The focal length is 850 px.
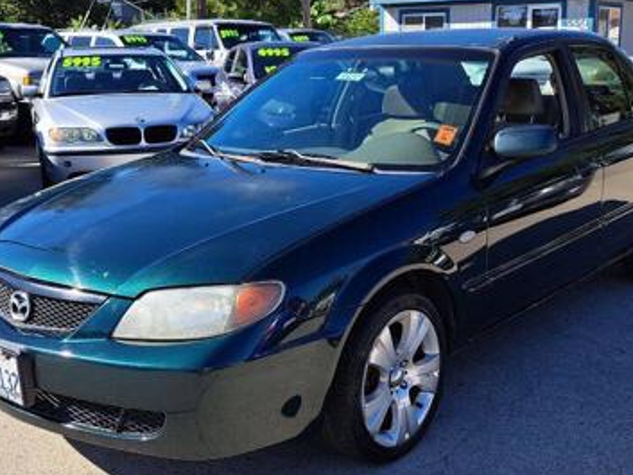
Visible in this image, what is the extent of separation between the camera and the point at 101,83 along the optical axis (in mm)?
9160

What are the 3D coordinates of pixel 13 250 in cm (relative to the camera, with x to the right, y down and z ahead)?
(-111, 5, 315)

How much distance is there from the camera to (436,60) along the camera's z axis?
407 cm

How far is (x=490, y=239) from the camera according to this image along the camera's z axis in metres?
3.61

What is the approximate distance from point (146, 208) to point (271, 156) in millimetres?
788

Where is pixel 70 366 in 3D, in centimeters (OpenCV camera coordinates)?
(-78, 41, 272)

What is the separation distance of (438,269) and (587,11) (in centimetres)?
2390

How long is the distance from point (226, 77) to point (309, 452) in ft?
34.8

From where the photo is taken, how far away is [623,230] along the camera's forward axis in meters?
4.85

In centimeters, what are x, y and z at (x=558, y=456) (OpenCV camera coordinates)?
(95, 85, 330)

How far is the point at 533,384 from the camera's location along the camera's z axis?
395 centimetres

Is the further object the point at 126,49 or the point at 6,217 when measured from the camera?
the point at 126,49

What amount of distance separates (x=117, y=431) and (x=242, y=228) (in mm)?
788

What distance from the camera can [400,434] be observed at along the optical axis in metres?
3.26

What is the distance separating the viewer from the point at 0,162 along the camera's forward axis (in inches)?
471

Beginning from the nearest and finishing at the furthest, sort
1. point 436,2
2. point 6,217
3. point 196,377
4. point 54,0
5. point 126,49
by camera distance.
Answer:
point 196,377
point 6,217
point 126,49
point 436,2
point 54,0

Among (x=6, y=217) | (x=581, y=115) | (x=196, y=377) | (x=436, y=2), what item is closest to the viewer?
(x=196, y=377)

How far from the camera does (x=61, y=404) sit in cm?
284

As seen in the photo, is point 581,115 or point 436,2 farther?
point 436,2

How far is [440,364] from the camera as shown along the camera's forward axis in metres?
3.41

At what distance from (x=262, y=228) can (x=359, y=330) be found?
1.63 ft

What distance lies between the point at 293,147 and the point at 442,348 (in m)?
1.18

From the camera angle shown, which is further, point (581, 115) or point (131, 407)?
point (581, 115)
